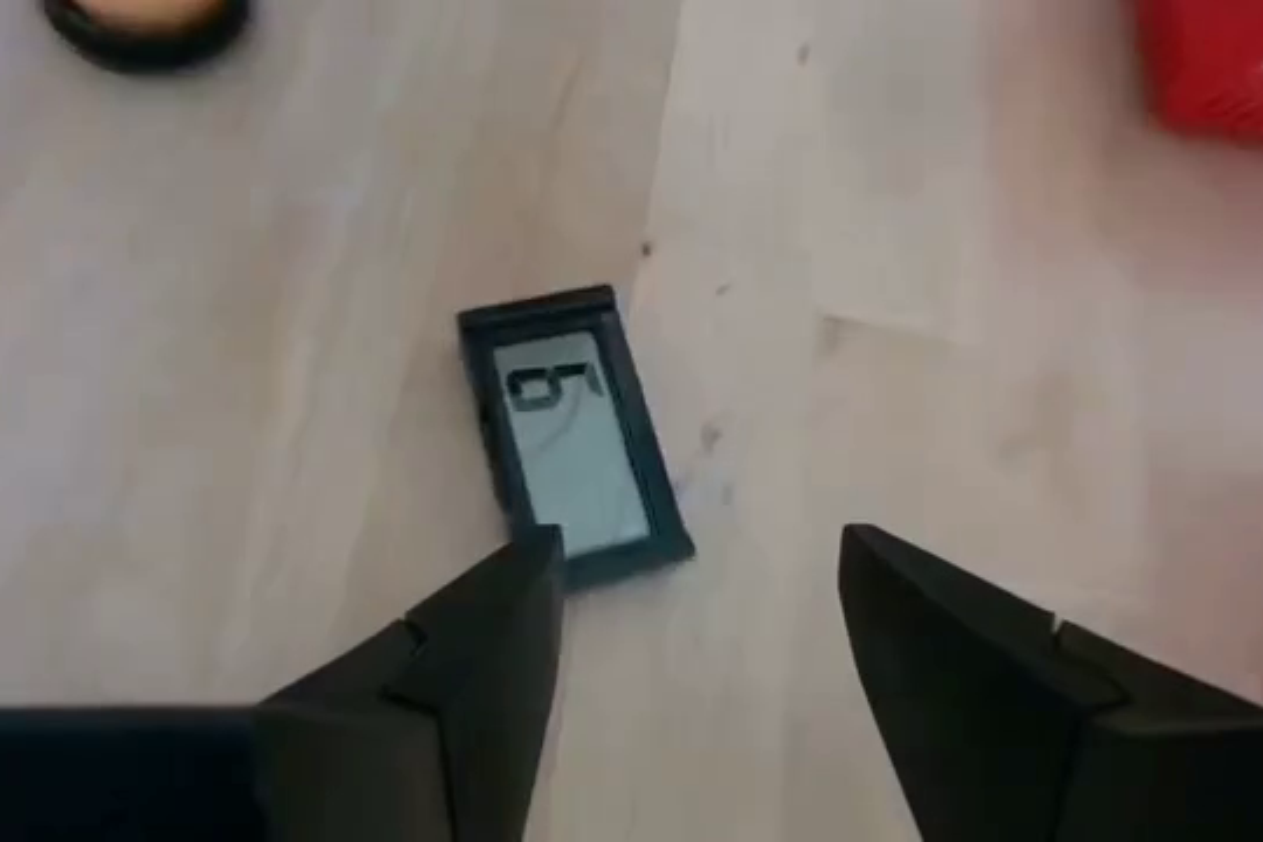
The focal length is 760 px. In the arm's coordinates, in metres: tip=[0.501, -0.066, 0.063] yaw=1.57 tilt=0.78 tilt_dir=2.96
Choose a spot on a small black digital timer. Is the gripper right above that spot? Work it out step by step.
Small black digital timer: at (574, 438)
Spot straight below the gripper: (635, 614)
Error right in the picture ≈ -0.014 m
Error up in the picture ≈ 0.034 m
Picture right, in the arm's axes = (cos(yaw), sin(yaw)) = (cos(1.57), sin(1.57)) = (0.001, 1.000)
Picture up, in the arm's axes = (-sin(yaw), cos(yaw)) = (-1.000, 0.001)
Move = error right * picture right + error up * picture up = -0.014 * (0.001, 1.000) + 0.034 * (-1.000, 0.001) = (-0.034, -0.014) m
Target = tip + move = (0.501, -0.066) + (-0.034, -0.014) = (0.467, -0.080) m
Length of the move = sqrt((-0.034)^2 + (-0.014)^2) = 0.037 m
Lined up (within 0.02 m)? 0.037 >= 0.02, so no
